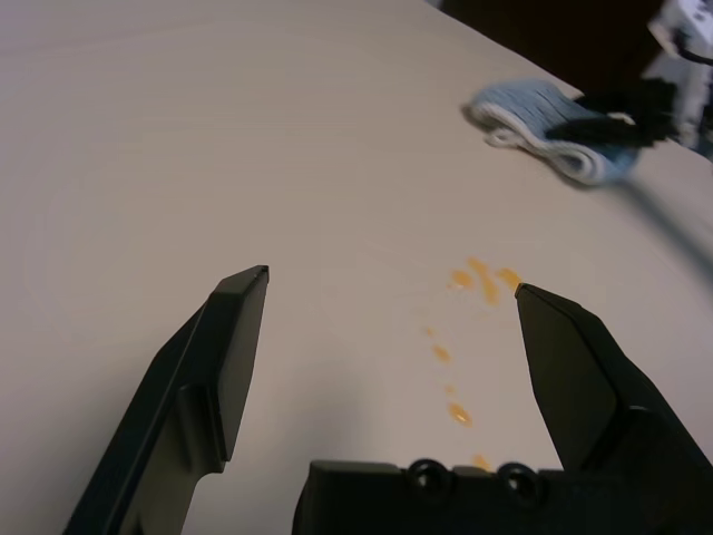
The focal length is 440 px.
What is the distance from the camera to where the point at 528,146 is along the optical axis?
1.507ft

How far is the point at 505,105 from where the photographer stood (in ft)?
1.523

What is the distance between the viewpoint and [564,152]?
0.442m

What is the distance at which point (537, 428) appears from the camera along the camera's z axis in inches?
9.88

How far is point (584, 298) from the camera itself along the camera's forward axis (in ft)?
1.106

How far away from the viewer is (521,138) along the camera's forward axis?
1.500ft

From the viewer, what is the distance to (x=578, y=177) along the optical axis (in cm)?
44.1
